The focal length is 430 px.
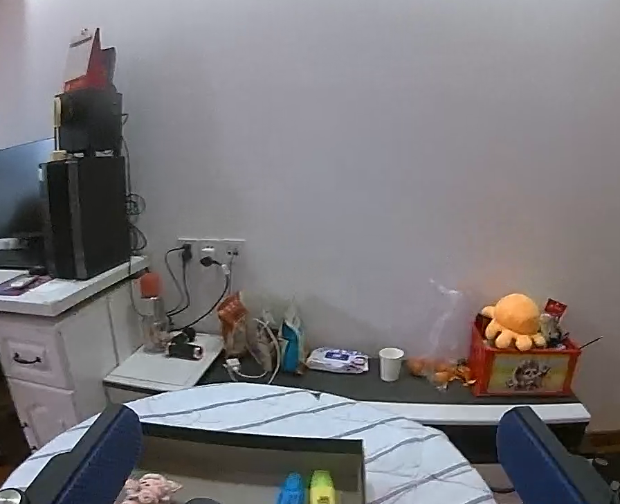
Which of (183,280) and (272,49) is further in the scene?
(183,280)

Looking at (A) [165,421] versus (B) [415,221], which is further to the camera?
(B) [415,221]

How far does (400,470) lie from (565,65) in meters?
1.354

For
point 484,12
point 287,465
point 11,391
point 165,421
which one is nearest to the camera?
point 287,465

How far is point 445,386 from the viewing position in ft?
3.977

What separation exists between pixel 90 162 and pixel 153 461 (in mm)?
1000

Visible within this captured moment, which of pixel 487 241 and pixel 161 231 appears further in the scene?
pixel 161 231

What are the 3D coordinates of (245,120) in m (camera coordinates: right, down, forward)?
(-0.207, -0.427, 1.334)

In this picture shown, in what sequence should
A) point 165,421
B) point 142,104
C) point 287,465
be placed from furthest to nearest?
point 142,104, point 165,421, point 287,465

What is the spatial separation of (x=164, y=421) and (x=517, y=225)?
1181mm

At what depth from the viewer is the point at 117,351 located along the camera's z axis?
125.3cm

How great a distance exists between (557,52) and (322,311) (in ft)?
3.946

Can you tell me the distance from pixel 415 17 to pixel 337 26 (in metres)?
0.252

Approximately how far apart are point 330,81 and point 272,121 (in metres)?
0.223

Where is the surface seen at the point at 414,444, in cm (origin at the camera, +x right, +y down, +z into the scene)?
(13.3, 24.2, 49.0)

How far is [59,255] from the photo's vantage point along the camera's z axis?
1.151 m

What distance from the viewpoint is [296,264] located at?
139.8cm

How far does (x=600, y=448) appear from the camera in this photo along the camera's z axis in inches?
51.93

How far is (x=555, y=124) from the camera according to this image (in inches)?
46.70

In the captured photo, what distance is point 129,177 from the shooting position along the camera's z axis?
1.431 metres

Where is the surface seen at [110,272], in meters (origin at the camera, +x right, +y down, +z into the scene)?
(-0.631, 0.055, 1.247)

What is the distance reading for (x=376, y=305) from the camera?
54.21 inches

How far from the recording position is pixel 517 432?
3.79 inches
